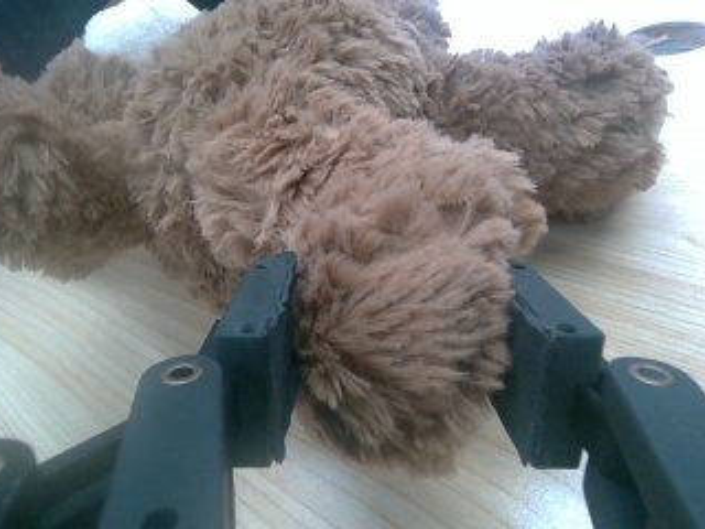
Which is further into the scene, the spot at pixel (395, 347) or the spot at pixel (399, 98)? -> spot at pixel (399, 98)
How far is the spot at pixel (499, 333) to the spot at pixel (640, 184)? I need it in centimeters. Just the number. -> 13.6
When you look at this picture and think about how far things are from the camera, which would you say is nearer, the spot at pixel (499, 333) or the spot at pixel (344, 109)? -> spot at pixel (499, 333)
